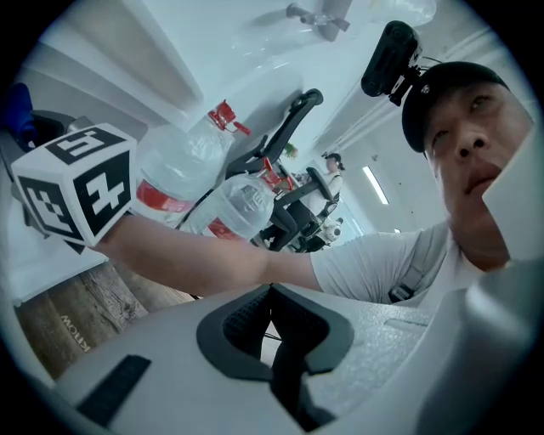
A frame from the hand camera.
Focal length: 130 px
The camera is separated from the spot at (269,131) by 0.98m.
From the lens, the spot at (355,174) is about 3.36m away.
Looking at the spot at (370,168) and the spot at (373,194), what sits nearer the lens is the spot at (370,168).
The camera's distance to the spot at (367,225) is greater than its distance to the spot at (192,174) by 3.77m.
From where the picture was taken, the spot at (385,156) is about 2.22m away.
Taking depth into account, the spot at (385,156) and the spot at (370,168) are 0.53m apart.
